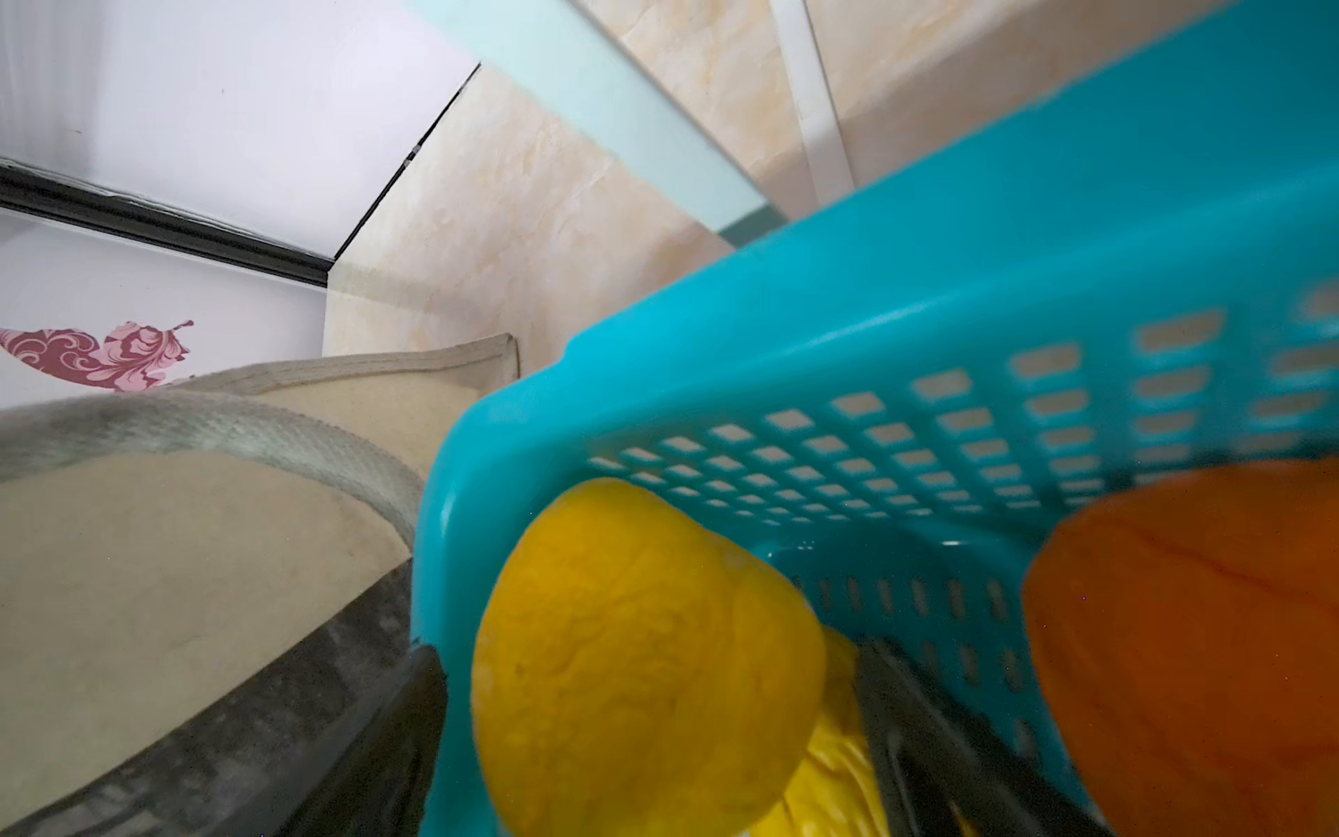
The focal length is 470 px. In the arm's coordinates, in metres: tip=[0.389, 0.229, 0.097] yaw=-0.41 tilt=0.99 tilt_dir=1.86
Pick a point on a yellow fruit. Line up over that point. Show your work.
Yellow fruit: pixel (644, 653)
Going straight down, the gripper lands at: (644, 666)
Gap right in the picture ≈ 0.015 m
Gap up in the picture ≈ 0.008 m
Picture right, in the arm's axes = (cos(yaw), sin(yaw)) = (cos(-0.41), sin(-0.41)) = (0.917, -0.399)
Picture up, in the arm's axes = (-sin(yaw), cos(yaw)) = (0.399, 0.917)
Move = gap right × picture right + gap up × picture up = 0.015 × (0.917, -0.399) + 0.008 × (0.399, 0.917) = (0.017, 0.001) m
Target = tip + move = (0.389, 0.229) + (0.017, 0.001) = (0.406, 0.230) m
Distance to move = √(0.017² + 0.001²) = 0.017 m
Lined up already (within 0.02 m)? 0.017 < 0.02, so yes
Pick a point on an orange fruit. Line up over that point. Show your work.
Orange fruit: pixel (1196, 653)
Going straight down, the gripper lands at: (644, 666)
Gap right in the picture ≈ 0.077 m
Gap up in the picture ≈ 0.011 m
Picture right, in the arm's axes = (cos(yaw), sin(yaw)) = (cos(-0.41), sin(-0.41)) = (0.917, -0.399)
Picture up, in the arm's axes = (-sin(yaw), cos(yaw)) = (0.399, 0.917)
Move = gap right × picture right + gap up × picture up = 0.077 × (0.917, -0.399) + 0.011 × (0.399, 0.917) = (0.075, -0.021) m
Target = tip + move = (0.389, 0.229) + (0.075, -0.021) = (0.464, 0.208) m
Distance to move = √(0.075² + (-0.021)²) = 0.078 m
Lined up already (within 0.02 m)? 0.078 ≥ 0.02, so no
